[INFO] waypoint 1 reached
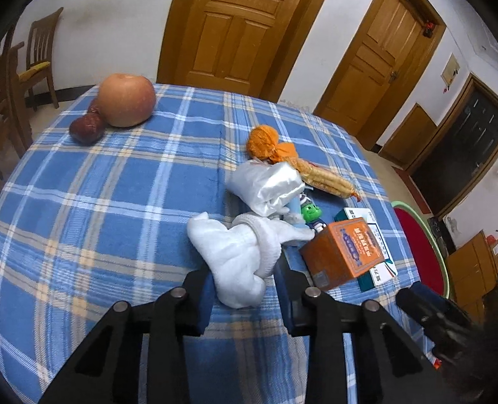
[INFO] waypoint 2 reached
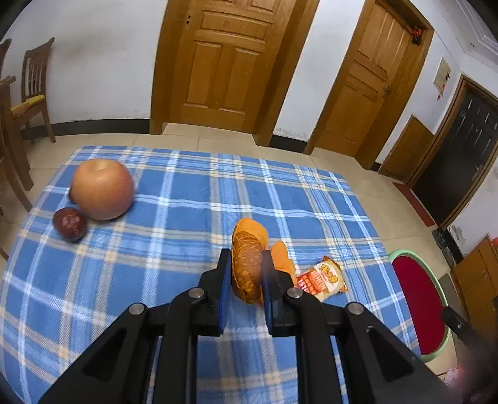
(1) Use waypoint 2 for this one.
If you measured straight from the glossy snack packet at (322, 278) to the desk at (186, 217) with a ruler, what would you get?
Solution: ~16.2 centimeters
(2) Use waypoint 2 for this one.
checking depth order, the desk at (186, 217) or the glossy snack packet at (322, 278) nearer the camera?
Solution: the glossy snack packet
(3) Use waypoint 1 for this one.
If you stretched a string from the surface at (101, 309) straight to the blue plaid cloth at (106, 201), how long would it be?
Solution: ~8.7 centimeters
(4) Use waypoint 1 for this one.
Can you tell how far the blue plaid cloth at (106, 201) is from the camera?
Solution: ~13.3 centimeters
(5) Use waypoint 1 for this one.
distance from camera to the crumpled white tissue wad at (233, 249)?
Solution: ~10.2 centimeters
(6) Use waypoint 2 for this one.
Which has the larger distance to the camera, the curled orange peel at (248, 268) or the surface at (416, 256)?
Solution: the surface at (416, 256)
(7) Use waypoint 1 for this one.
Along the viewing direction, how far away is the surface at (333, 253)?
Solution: ~12.8 centimeters
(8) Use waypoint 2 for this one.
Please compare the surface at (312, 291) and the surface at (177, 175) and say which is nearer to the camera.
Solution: the surface at (312, 291)
